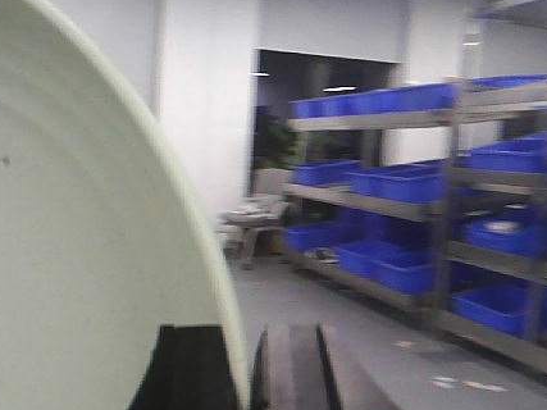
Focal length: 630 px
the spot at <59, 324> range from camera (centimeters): 14.9
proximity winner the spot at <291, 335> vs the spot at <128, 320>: spot at <291, 335>
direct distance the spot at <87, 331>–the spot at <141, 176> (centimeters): 4.2
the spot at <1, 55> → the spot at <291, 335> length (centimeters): 9.7
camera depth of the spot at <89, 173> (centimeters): 14.3
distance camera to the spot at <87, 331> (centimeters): 14.6
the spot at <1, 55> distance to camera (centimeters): 14.8
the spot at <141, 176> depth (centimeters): 13.0
